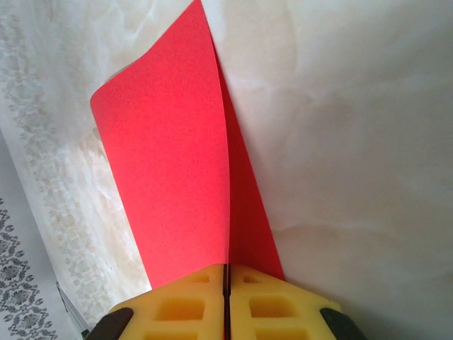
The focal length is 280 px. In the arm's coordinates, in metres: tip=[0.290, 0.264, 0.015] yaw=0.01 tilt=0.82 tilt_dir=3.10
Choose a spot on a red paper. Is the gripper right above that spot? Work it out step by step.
Red paper: at (164, 113)
Where the gripper would land: (238, 271)
Error right in the picture: about -0.035 m
Error up in the picture: about 0.049 m
Picture right, in the arm's axes = (cos(yaw), sin(yaw)) = (cos(0.01), sin(0.01)) = (1.000, 0.010)
Picture up, in the arm's axes = (-sin(yaw), cos(yaw)) = (-0.010, 1.000)
Move = error right * picture right + error up * picture up = -0.035 * (1.000, 0.010) + 0.049 * (-0.010, 1.000) = (-0.035, 0.049) m
New position = tip + move = (0.290, 0.264) + (-0.035, 0.049) = (0.255, 0.313) m
Distance to move = sqrt((-0.035)^2 + 0.049^2) = 0.060 m
Lined up (within 0.02 m)? 0.060 >= 0.02, so no
